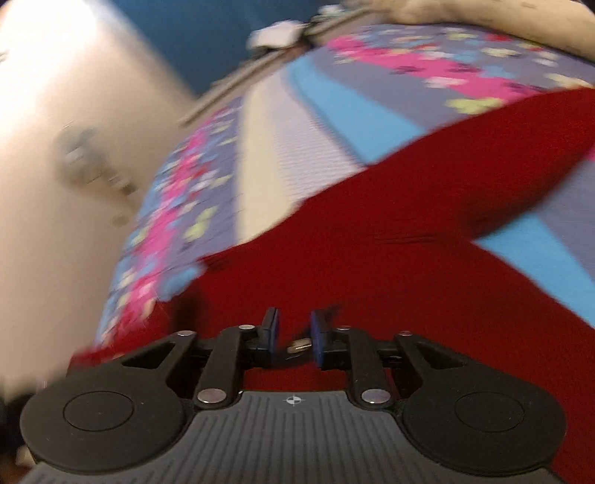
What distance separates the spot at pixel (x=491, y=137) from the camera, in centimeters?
Approximately 21.8 centimeters
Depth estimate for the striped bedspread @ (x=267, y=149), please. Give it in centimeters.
Approximately 54.7 centimeters
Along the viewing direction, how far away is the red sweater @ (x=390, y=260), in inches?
Approximately 8.3 inches
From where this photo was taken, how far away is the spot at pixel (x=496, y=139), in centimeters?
Approximately 21.2 centimeters
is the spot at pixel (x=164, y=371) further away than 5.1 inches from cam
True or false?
False
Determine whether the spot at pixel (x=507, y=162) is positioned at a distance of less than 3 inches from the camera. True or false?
False
